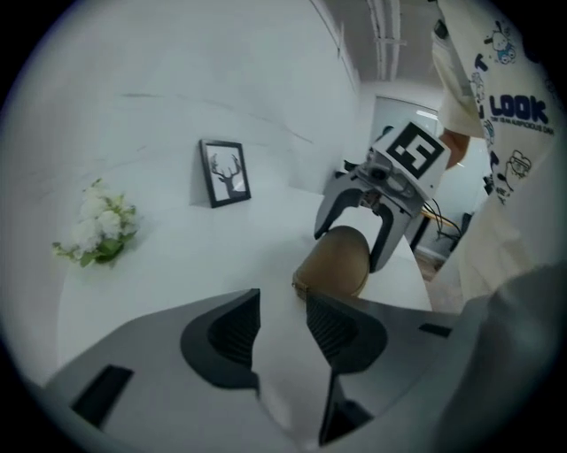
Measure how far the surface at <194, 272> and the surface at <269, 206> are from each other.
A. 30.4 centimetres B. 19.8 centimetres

A

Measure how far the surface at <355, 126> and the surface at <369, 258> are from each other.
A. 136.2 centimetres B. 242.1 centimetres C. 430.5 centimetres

B

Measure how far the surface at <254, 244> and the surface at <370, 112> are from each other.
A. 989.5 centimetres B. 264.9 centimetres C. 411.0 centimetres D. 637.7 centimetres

B

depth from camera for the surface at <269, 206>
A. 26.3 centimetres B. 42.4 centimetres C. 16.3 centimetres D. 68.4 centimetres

B

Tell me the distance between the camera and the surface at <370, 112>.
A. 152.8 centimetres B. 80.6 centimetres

A

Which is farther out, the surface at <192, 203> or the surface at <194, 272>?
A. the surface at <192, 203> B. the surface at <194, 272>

A

